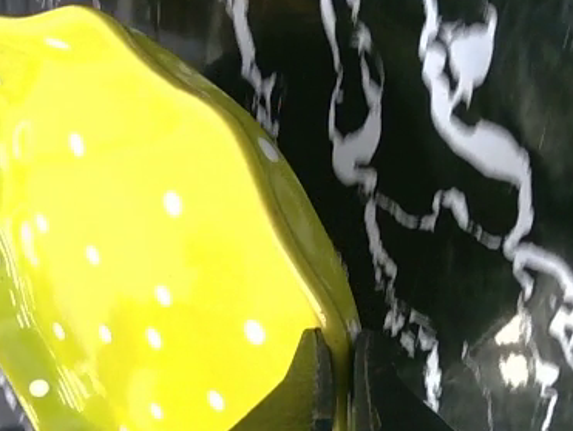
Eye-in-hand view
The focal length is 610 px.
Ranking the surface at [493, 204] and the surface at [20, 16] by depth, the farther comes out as the surface at [20, 16].
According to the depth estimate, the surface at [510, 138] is 165 mm from the camera.
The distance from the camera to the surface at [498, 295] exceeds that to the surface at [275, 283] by 27 mm.
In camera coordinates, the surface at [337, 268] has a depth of 148 mm.
